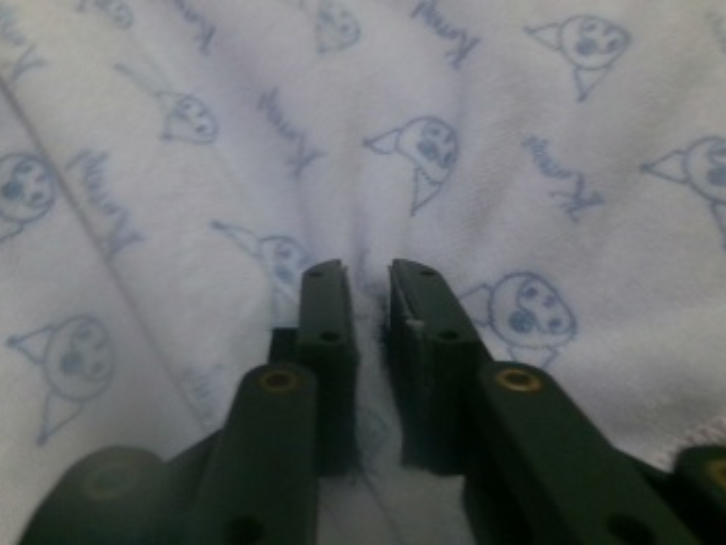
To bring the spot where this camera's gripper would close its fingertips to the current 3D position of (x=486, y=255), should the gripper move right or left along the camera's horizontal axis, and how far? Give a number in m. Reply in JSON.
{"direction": "right", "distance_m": 0.029}

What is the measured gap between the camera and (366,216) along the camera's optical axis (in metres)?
0.125

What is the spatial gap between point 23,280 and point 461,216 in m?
0.114

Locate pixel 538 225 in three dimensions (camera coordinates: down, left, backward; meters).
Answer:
(-0.011, -0.041, -0.118)

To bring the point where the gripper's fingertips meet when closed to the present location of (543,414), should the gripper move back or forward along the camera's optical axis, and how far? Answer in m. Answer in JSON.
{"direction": "back", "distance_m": 0.043}

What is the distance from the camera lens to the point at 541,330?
10.8 cm

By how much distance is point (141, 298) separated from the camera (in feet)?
0.388

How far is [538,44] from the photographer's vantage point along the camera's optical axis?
5.54 inches

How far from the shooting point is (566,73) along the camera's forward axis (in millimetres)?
135

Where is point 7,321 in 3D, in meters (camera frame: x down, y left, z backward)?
(0.012, 0.089, -0.117)

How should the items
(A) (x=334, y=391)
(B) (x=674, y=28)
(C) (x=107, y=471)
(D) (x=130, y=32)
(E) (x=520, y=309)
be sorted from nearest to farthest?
(C) (x=107, y=471) → (A) (x=334, y=391) → (E) (x=520, y=309) → (B) (x=674, y=28) → (D) (x=130, y=32)

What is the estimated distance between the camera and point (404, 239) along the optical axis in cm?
12.1

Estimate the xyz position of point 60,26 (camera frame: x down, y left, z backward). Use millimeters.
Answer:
(-86, 106, -164)

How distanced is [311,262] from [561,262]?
58 mm

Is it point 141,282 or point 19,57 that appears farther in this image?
point 19,57

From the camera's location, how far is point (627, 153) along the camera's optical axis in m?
0.123

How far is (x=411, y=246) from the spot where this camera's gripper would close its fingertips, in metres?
0.019

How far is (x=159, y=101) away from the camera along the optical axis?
153 millimetres

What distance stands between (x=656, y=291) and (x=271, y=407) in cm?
8.6

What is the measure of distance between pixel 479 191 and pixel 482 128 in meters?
0.020

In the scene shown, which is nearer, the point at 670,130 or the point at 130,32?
the point at 670,130

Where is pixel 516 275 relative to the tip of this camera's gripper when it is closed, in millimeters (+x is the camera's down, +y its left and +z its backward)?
(-6, -35, -1)

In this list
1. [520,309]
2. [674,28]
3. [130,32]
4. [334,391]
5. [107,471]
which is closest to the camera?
[107,471]

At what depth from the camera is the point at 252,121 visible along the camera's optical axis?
0.149m

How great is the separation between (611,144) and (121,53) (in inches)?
6.04

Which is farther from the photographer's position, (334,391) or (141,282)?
(141,282)
